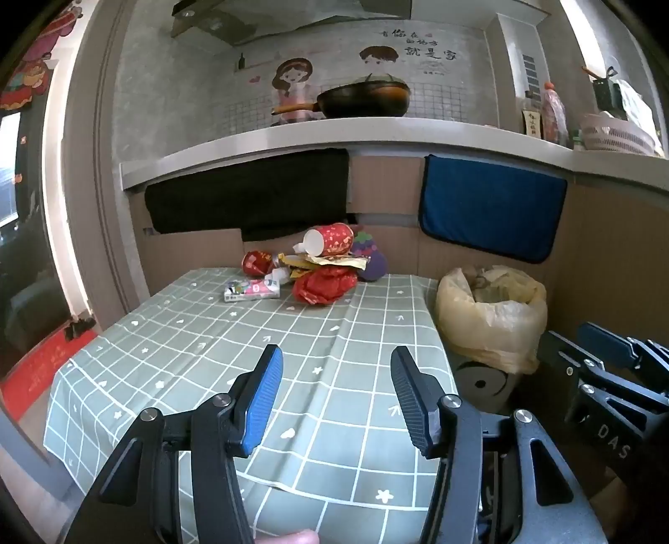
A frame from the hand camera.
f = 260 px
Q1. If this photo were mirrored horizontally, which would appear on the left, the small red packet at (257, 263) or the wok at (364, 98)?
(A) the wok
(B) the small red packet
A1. (A) the wok

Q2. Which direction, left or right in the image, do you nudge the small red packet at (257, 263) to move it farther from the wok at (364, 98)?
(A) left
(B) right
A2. (A) left

